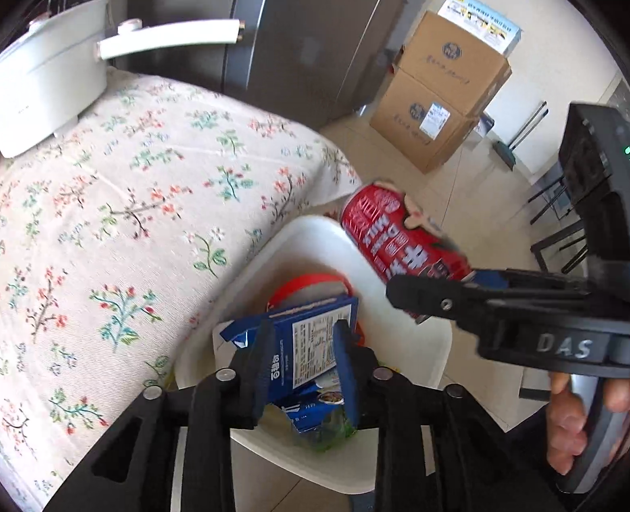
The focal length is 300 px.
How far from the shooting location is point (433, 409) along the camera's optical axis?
0.055m

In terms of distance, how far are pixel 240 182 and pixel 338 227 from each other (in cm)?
10.9

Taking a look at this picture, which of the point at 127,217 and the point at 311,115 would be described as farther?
the point at 311,115

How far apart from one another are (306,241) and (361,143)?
743 millimetres

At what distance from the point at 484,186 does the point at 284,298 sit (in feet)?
4.578

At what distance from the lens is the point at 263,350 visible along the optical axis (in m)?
0.082

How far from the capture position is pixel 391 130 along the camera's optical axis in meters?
0.927

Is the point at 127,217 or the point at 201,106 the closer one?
the point at 127,217

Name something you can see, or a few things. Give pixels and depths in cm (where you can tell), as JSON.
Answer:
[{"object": "grey fridge", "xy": [312, 53], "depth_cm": 46.1}, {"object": "torn blue biscuit box", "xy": [312, 315]}, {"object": "white bin", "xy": [312, 230], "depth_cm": 27.1}, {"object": "white pot", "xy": [42, 81]}, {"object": "floral cloth", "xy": [131, 194], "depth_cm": 16.3}]

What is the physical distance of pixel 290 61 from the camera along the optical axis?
0.429 meters

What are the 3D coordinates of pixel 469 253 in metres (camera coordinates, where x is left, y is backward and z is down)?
(-0.555, -0.774, -0.013)

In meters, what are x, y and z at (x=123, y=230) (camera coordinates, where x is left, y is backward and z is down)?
(0.143, -0.147, -0.020)

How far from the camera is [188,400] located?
0.058 m

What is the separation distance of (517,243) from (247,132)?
4.460 feet

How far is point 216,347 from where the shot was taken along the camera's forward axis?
7.27 inches

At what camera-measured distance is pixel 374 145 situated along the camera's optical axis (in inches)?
35.51

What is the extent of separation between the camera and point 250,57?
0.331 m

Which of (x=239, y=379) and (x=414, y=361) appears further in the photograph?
(x=414, y=361)
